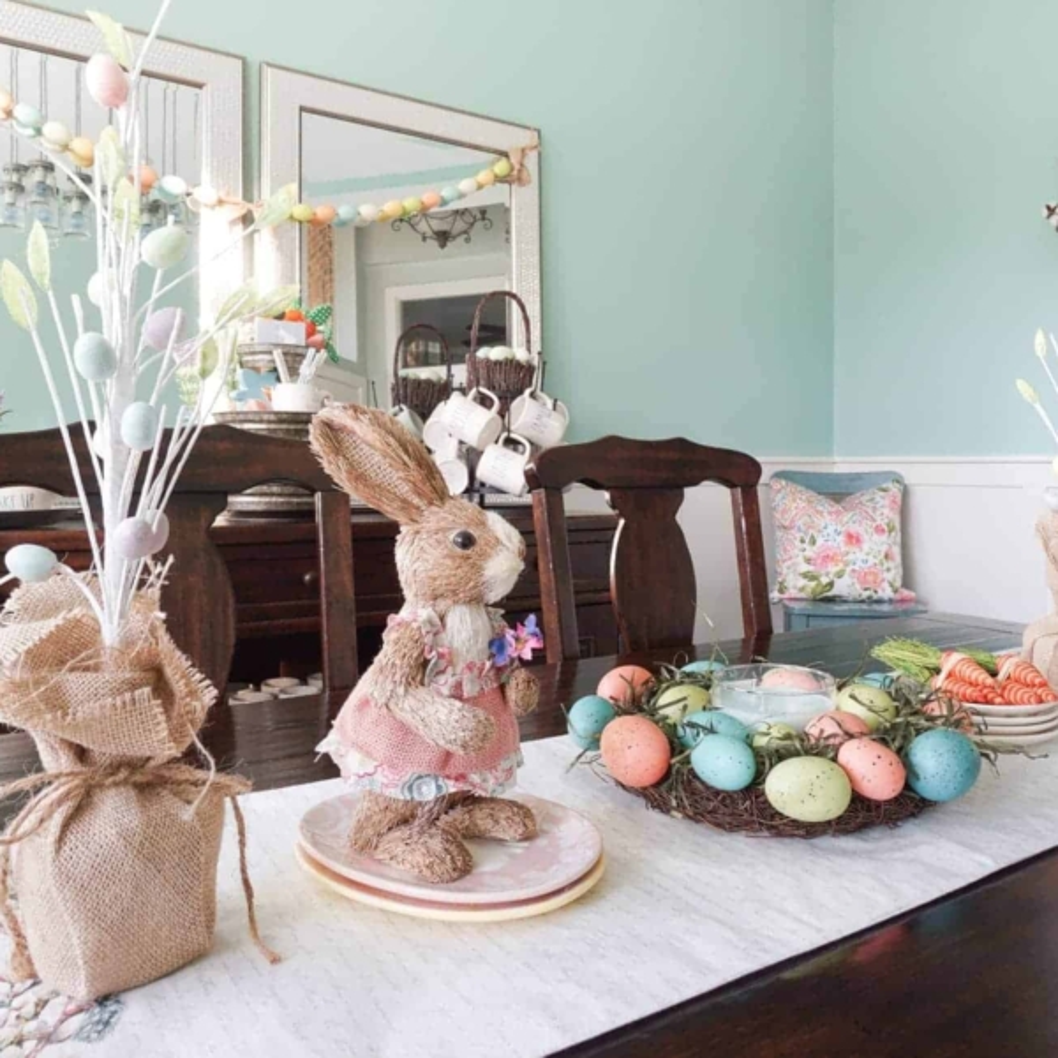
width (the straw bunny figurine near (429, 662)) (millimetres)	120
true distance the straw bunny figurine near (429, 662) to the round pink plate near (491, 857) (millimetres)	155
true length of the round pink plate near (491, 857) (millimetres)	220
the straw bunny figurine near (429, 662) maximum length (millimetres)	342
